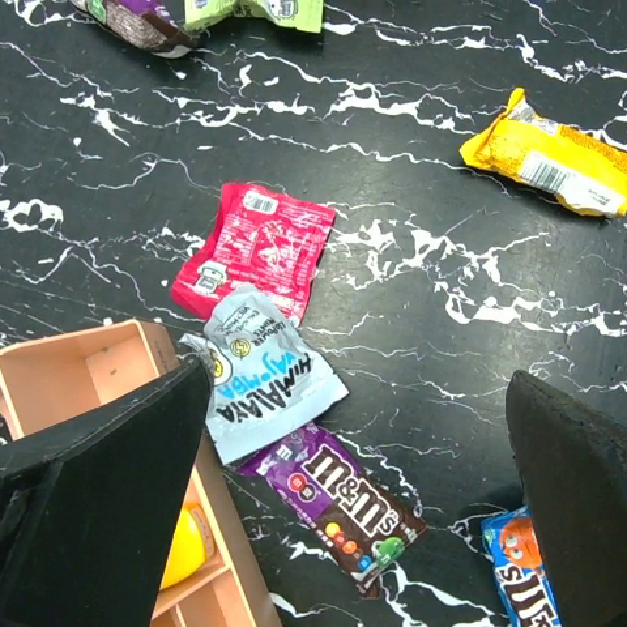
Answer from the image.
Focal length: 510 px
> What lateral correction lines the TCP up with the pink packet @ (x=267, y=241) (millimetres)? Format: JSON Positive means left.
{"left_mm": 64}
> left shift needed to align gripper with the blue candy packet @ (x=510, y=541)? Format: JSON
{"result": false}
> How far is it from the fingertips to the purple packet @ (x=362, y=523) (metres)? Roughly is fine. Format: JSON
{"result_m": 0.21}
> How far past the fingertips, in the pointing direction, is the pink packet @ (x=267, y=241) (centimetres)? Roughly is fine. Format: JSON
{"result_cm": 19}
